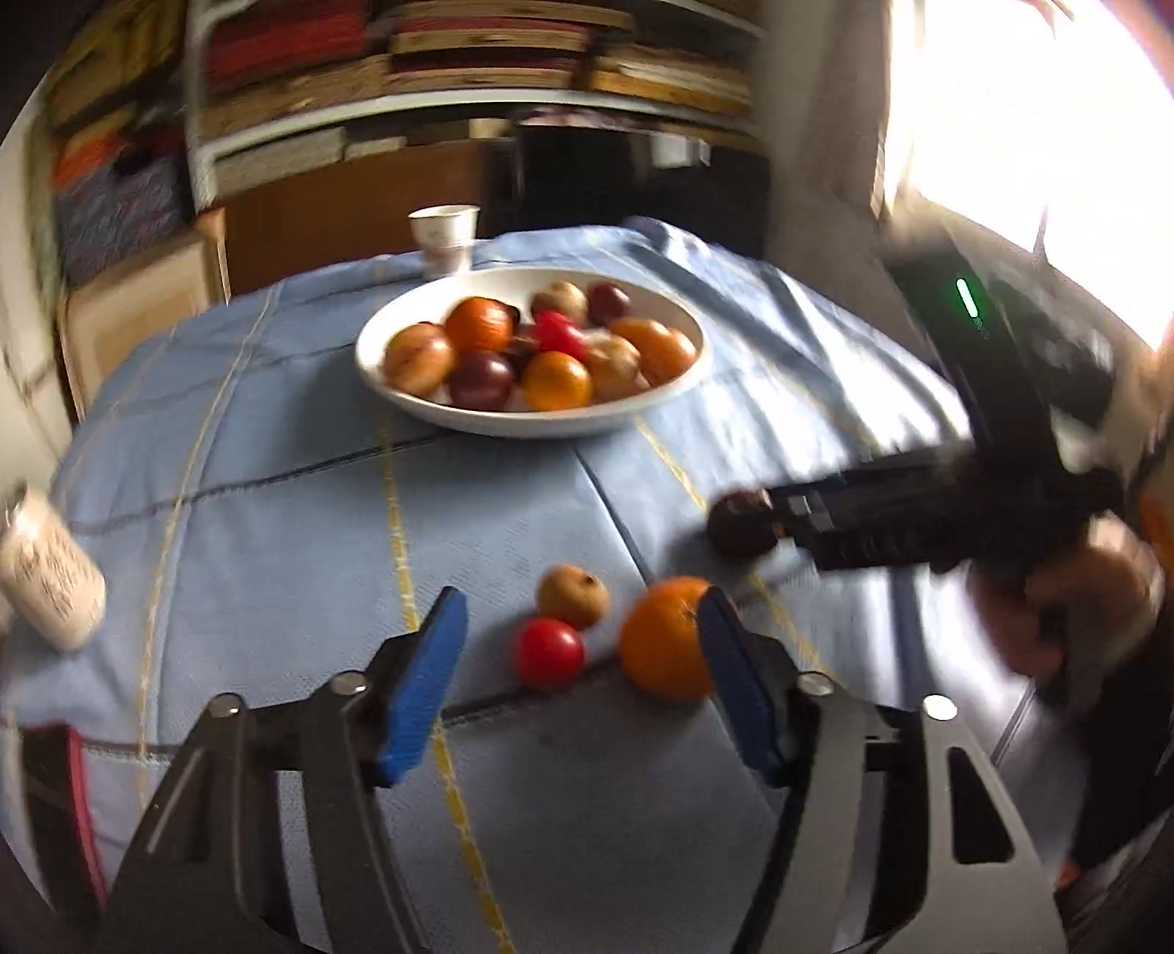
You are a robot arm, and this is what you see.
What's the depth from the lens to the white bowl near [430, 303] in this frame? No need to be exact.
Approx. 0.35 meters.
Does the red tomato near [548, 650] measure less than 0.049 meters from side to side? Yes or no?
Yes.
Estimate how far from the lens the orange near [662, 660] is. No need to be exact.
Approx. 0.15 meters.
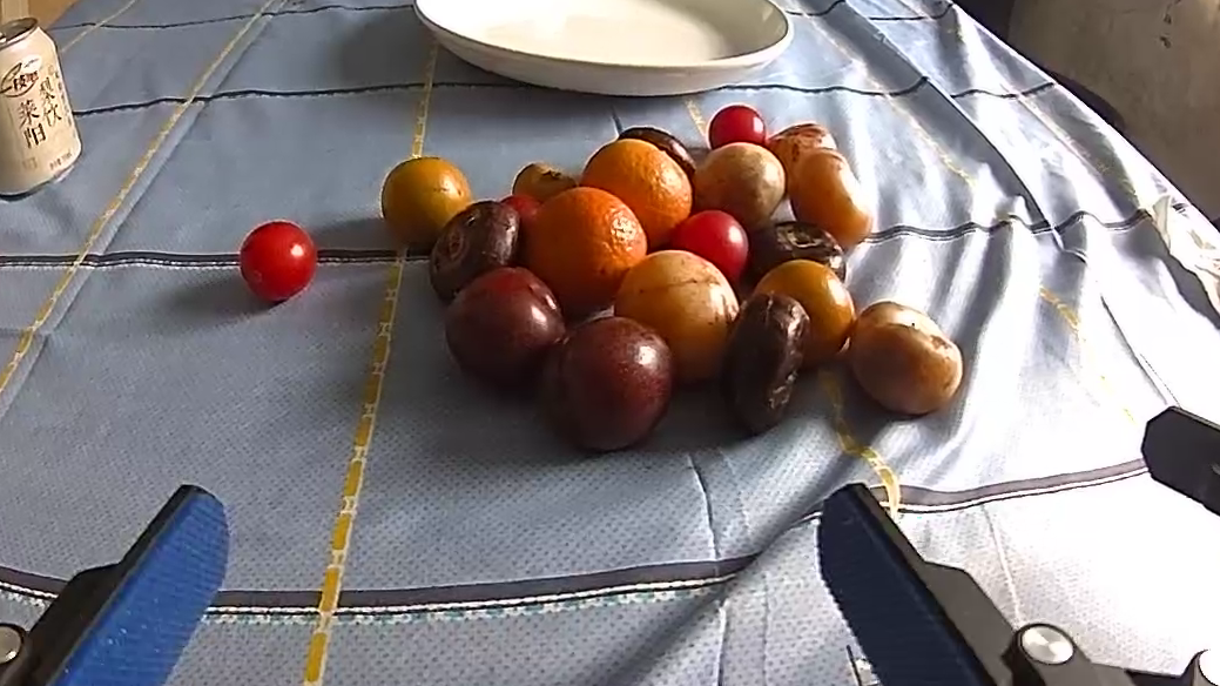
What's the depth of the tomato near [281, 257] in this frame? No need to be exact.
Approx. 0.26 meters.
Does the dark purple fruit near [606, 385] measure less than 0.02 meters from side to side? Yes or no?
No.
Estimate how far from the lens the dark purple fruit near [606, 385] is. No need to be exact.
Approx. 0.20 meters.
